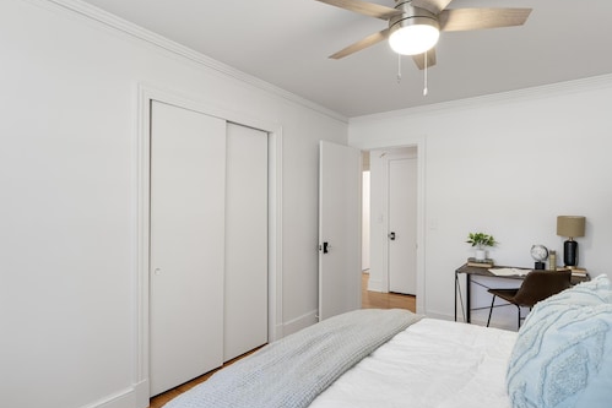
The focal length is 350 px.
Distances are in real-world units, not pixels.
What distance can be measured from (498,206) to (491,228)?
24 cm

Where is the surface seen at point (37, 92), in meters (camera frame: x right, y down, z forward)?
(-1.38, -0.58, 1.90)

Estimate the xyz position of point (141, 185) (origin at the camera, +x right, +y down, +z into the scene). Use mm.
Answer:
(-1043, -117, 2310)

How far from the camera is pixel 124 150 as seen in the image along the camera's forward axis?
2246mm

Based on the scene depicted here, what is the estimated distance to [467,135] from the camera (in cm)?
366

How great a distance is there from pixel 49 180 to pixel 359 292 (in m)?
3.39

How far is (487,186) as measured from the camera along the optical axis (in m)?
3.55

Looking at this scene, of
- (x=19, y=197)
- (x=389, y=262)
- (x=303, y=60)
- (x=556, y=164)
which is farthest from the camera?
(x=389, y=262)

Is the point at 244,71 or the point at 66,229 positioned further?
the point at 244,71

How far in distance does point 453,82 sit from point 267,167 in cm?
187

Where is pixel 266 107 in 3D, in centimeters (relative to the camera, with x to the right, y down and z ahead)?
(-35, -89, 328)

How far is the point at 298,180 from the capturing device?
3.64 m

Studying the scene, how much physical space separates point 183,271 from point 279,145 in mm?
1455

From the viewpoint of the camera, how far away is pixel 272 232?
3371 mm

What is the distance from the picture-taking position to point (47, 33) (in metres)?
1.93

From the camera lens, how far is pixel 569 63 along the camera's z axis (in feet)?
8.76

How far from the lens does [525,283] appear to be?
8.95 ft

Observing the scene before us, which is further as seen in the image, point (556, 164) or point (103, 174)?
point (556, 164)

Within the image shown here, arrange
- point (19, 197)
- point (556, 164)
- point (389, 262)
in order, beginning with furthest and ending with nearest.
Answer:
1. point (389, 262)
2. point (556, 164)
3. point (19, 197)

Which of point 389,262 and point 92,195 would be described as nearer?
point 92,195

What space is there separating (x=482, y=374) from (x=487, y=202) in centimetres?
259

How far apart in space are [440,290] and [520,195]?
1288mm

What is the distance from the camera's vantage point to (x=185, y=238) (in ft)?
8.59
